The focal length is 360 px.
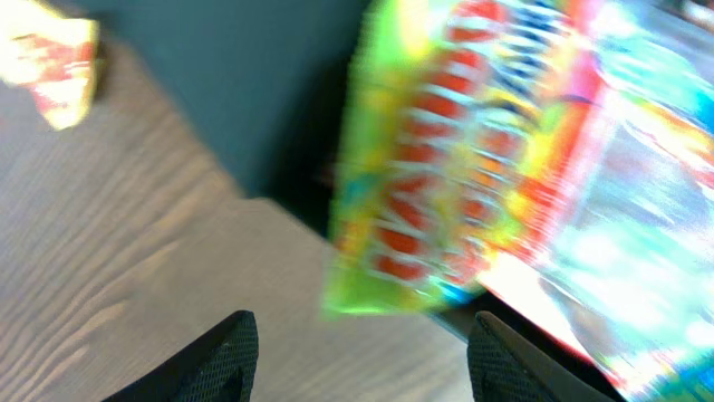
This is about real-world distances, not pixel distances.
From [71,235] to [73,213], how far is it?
0.68 inches

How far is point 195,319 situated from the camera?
0.258 m

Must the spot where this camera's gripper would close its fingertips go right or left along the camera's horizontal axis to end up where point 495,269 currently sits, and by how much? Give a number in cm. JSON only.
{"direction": "right", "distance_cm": 4.9}

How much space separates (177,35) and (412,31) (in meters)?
0.173

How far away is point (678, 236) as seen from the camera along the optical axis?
10.6 cm

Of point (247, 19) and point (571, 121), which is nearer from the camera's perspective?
point (571, 121)

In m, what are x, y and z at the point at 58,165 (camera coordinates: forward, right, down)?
(0.270, -0.227, -0.027)

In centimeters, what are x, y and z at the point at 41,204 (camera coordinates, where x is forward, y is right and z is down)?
(28.1, -24.9, 0.2)

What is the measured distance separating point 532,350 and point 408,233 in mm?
65

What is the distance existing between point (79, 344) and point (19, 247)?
94 mm

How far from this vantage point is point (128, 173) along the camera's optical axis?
0.254 meters

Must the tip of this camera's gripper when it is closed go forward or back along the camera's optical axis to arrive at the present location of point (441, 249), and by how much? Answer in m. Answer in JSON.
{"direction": "forward", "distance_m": 0.035}

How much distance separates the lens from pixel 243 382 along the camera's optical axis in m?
0.087

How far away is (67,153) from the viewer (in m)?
0.266

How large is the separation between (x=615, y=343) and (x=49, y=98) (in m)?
0.313

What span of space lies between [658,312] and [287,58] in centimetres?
20.5

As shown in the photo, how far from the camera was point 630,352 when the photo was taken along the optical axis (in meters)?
0.116

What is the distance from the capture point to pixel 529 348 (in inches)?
2.82

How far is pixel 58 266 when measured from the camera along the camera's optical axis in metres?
0.286

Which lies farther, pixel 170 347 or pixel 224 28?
pixel 170 347

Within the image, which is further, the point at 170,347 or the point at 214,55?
the point at 170,347

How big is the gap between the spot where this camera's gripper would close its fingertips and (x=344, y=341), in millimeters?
146

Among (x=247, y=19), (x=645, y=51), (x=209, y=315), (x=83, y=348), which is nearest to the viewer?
(x=645, y=51)

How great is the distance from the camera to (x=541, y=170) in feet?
0.380

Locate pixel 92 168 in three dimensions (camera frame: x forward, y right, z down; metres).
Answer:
(0.262, -0.195, -0.025)

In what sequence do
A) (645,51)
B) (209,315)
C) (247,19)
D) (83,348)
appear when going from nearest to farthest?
(645,51) < (247,19) < (209,315) < (83,348)

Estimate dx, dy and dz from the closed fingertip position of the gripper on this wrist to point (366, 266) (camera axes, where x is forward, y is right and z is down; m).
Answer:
(0.041, 0.004, -0.009)
